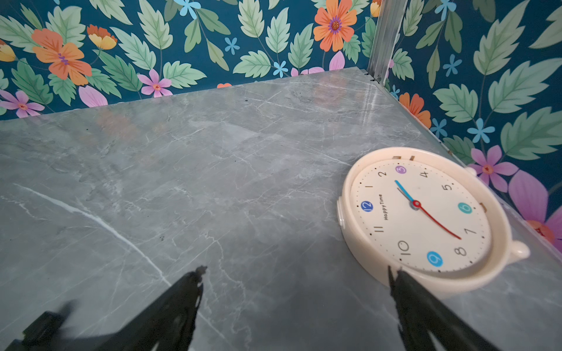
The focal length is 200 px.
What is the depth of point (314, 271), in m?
0.17
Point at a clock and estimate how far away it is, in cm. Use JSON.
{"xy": [420, 212], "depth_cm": 16.5}
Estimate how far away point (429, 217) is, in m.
0.16
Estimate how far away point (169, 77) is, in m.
0.38
